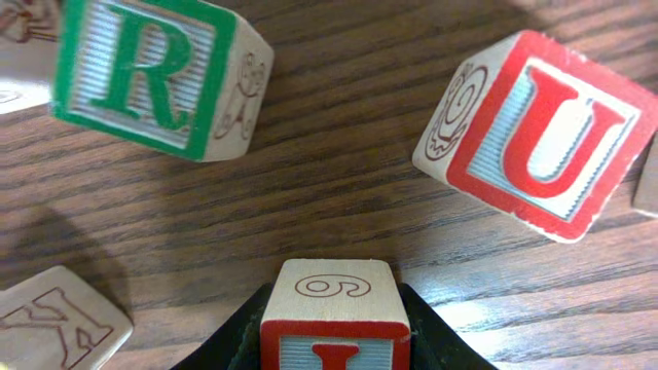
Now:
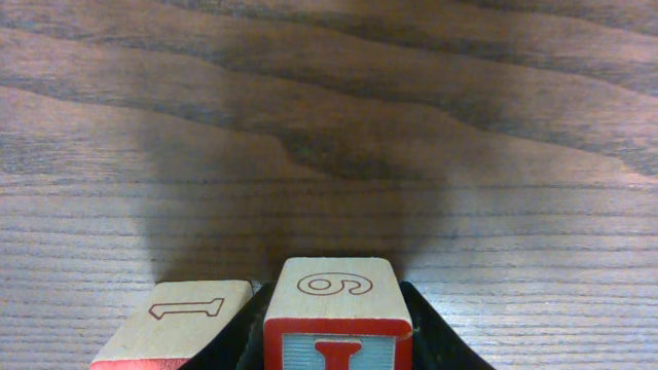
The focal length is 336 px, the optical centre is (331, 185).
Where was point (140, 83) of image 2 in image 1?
out of view
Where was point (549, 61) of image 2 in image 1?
out of view
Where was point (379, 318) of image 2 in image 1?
moved
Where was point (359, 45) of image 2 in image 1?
[619, 319]
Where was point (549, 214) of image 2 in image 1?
out of view
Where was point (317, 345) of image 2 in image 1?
moved
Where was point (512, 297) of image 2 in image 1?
out of view
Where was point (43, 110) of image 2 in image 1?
out of view
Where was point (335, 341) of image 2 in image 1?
moved
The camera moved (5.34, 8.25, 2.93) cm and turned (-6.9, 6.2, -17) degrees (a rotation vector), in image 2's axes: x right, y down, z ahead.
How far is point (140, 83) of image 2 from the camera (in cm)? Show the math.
Same point in image 1: out of view, so can't triangulate
Depth by eye ≈ 8.3 cm
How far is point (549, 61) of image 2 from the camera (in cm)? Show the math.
Same point in image 1: out of view, so can't triangulate
Depth by eye ≈ 8.2 cm
